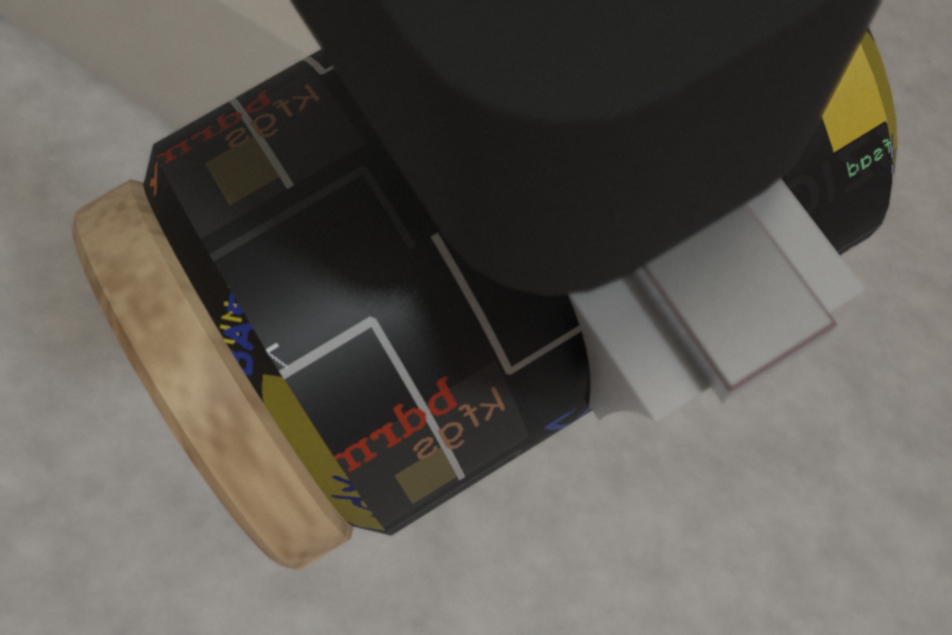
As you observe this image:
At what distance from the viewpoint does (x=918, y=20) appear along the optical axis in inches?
98.77

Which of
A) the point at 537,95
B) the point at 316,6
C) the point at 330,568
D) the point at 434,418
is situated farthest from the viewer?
the point at 330,568

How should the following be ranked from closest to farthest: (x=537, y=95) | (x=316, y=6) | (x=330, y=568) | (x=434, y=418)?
(x=537, y=95) < (x=316, y=6) < (x=434, y=418) < (x=330, y=568)

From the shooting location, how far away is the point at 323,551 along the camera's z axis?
0.218 metres

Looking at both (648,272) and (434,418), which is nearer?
(648,272)

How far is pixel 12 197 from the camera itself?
1.648 meters

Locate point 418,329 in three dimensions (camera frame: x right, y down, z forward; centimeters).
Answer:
(-0.9, 0.2, 19.2)

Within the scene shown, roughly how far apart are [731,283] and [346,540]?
11.9 centimetres

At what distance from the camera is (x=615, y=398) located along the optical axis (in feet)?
0.559

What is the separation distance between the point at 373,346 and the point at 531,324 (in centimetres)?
2.7

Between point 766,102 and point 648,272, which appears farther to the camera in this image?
point 648,272

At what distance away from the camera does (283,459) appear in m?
0.195

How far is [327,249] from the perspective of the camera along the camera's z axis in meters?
0.189

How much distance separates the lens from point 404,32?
0.289 ft

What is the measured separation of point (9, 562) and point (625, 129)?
53.81 inches

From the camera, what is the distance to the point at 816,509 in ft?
5.295

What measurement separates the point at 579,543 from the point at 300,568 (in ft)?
4.291

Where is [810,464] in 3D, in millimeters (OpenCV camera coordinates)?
(472, 207, 1662)

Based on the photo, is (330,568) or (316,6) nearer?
(316,6)

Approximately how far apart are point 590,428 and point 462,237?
1513mm

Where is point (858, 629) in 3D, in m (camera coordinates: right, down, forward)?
(0.488, 0.398, 1.506)

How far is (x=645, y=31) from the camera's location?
8.7cm

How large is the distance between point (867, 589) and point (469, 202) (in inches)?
61.91
